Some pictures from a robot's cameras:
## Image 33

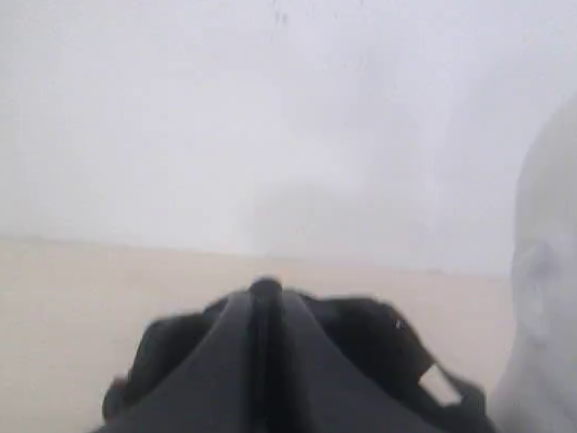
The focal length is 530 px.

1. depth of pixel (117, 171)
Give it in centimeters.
Approximately 66.7 cm.
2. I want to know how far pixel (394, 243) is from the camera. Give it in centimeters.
Depth: 75.6 cm.
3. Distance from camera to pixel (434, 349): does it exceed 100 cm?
No.
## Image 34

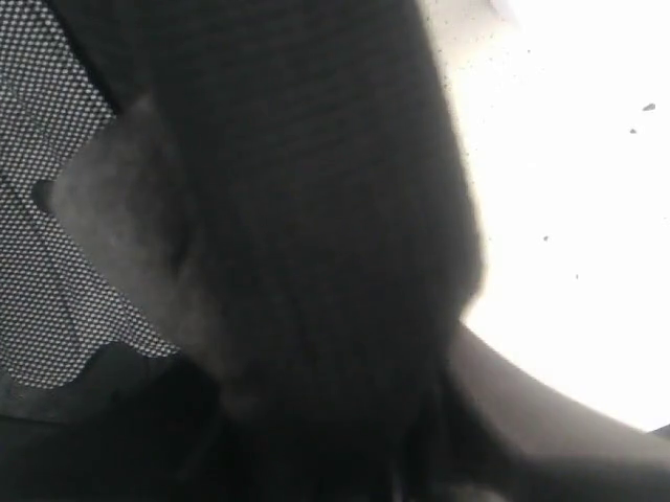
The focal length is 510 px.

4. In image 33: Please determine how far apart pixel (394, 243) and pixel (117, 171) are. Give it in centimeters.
Around 38.9 cm, point to point.
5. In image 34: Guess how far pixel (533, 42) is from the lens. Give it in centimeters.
It's about 20.0 cm away.
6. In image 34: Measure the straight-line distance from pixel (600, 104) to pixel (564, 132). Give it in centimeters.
Roughly 1.7 cm in a straight line.
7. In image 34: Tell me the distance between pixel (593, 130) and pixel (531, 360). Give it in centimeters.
I get 11.4 cm.
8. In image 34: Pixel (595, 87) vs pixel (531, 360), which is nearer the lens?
Pretty sure it's pixel (595, 87).
